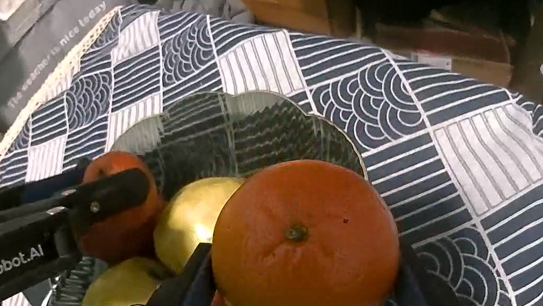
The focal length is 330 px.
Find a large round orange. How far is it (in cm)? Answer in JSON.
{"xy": [304, 255], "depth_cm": 9.3}
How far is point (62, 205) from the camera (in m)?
0.097
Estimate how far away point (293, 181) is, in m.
0.106
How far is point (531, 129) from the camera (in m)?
0.184
